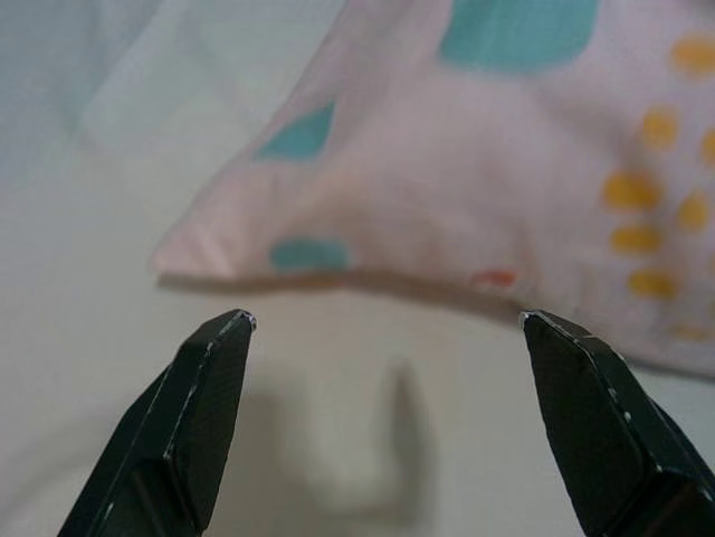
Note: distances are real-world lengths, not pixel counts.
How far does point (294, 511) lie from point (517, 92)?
18.7cm

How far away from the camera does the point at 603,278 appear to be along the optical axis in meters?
0.188

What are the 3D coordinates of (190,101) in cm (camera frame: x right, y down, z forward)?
(-14.1, -13.7, 37.4)

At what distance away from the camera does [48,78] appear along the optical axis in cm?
40.6

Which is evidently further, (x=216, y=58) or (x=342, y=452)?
(x=216, y=58)

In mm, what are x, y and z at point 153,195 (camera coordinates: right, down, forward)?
(-140, -49, 306)

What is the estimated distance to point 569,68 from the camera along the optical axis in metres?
0.154

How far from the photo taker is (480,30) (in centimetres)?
15.9

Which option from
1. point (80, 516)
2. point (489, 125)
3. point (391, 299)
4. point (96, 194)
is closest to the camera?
point (80, 516)

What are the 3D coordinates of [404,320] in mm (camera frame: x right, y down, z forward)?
(23, 28, 239)

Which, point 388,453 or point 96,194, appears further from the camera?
point 96,194

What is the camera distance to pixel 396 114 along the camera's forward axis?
6.96 inches

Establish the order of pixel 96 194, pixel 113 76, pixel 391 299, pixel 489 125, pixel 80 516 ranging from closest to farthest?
pixel 80 516 < pixel 489 125 < pixel 391 299 < pixel 96 194 < pixel 113 76

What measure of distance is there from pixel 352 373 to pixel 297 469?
0.165ft

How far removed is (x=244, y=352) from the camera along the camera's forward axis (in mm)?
106

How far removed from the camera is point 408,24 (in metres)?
0.180

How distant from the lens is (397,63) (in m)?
0.179

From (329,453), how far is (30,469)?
0.439 ft

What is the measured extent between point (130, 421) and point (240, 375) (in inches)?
1.30

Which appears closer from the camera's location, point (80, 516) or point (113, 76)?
point (80, 516)

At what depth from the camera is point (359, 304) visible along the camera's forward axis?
9.64 inches

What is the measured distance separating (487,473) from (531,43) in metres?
0.171

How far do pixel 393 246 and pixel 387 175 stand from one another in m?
0.033
